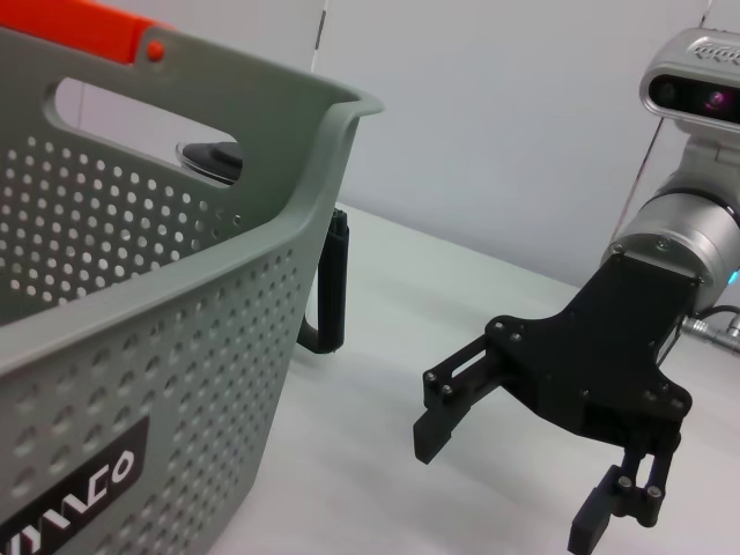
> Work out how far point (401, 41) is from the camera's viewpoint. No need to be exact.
roughly 77 cm
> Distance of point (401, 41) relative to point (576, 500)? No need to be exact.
roughly 54 cm
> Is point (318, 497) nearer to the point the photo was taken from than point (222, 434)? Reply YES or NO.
NO
